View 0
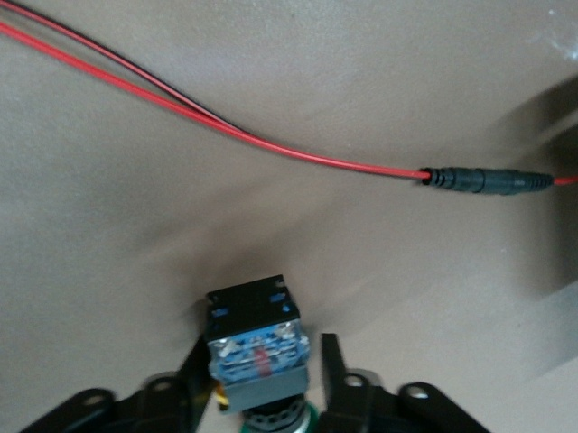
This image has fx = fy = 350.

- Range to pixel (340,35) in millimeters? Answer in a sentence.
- It's roughly 113 mm from the lens.
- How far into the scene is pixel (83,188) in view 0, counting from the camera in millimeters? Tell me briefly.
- 115 mm or so.
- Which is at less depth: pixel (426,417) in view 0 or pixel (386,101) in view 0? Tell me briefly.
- Pixel (426,417) in view 0, it seems.
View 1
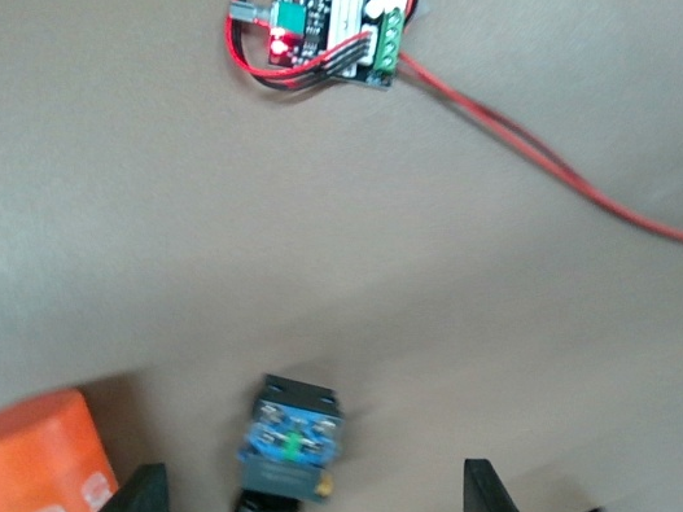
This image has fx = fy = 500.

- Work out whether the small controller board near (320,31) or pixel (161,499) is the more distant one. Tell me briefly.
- the small controller board near (320,31)
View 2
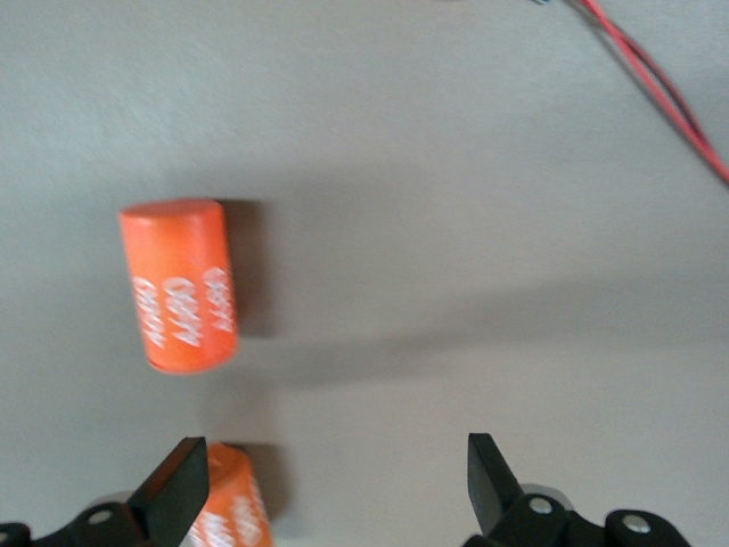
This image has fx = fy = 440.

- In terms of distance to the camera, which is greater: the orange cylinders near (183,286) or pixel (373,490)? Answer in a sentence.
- The more distant is pixel (373,490).
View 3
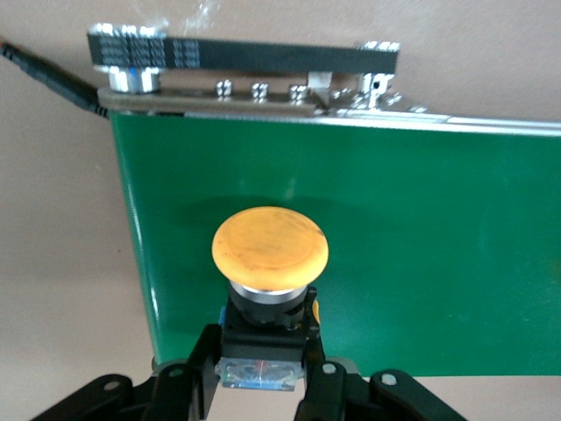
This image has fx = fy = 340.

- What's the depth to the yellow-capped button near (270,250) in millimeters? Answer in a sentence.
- It's roughly 109 mm from the lens.
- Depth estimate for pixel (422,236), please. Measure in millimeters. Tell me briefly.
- Looks like 156 mm.
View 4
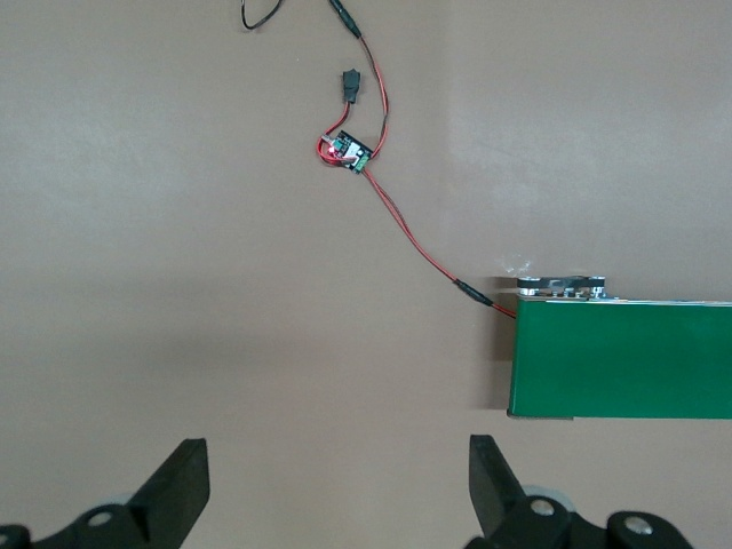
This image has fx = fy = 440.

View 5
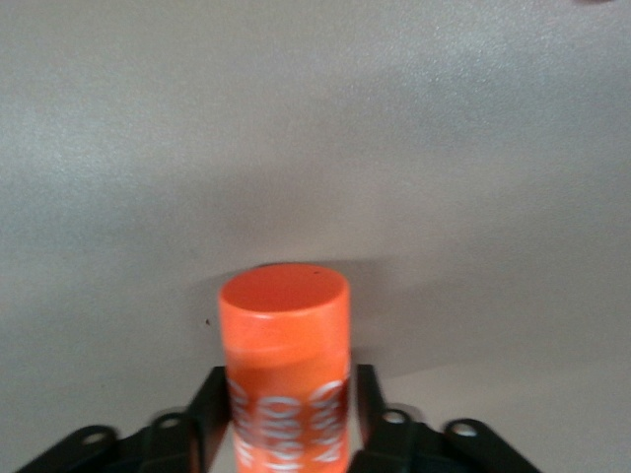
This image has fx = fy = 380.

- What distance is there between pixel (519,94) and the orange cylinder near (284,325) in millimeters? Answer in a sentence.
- It's about 120 mm.
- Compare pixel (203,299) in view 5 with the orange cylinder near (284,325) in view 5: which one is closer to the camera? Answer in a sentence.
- That would be the orange cylinder near (284,325) in view 5.
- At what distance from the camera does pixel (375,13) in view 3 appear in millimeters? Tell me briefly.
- 173 mm from the camera.
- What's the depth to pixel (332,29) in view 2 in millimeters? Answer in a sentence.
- I'd say 197 mm.
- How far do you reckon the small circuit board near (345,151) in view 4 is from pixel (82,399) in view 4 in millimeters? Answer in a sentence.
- It's about 498 mm.
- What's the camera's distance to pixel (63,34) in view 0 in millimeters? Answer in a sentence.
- The depth is 97 mm.
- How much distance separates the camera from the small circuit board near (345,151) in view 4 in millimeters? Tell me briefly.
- Estimated at 557 mm.
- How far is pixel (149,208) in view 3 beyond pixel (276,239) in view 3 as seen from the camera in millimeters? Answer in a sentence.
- Pixel (149,208) in view 3 is 34 mm farther back.
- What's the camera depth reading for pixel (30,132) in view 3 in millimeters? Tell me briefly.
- 192 mm from the camera.
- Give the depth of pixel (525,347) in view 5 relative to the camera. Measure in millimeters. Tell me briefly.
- 172 mm or so.
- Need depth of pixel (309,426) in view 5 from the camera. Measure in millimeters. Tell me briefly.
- Roughly 129 mm.
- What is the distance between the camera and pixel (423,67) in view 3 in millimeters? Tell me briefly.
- Looks like 186 mm.
